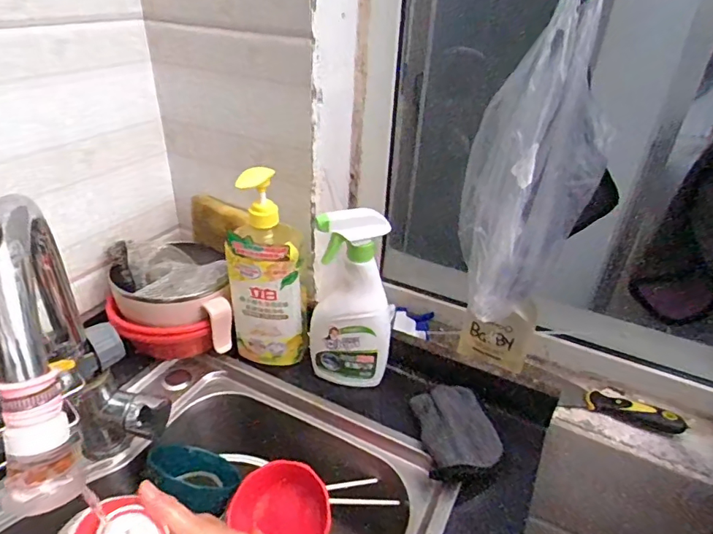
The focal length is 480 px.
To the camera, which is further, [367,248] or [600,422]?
[600,422]

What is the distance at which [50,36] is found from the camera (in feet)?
1.73

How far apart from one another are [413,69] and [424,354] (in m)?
0.46

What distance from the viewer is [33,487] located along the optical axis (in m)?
0.26

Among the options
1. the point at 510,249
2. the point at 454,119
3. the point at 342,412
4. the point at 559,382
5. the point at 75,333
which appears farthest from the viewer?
the point at 454,119

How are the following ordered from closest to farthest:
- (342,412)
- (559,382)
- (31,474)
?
(31,474) < (342,412) < (559,382)

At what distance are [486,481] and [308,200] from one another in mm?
390

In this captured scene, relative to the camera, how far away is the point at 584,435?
0.59m

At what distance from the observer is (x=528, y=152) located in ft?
1.61

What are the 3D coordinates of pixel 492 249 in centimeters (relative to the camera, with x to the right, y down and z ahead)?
(14.9, -1.9, 52.6)

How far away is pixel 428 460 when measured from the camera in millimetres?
535

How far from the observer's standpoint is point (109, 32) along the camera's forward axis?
1.921 ft

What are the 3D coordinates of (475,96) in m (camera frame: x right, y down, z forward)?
(0.166, -0.237, 0.664)

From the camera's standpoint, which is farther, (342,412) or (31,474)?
(342,412)

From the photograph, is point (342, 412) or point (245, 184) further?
point (342, 412)

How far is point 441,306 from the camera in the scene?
0.73 m

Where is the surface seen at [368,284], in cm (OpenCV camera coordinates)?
(1.4, 2.0, 55.3)

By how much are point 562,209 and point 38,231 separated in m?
0.49

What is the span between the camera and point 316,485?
1.639 feet

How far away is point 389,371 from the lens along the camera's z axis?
2.104 ft

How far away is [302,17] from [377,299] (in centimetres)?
32.3

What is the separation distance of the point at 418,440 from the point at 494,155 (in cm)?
33.4

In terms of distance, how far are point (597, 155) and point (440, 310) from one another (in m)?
0.33
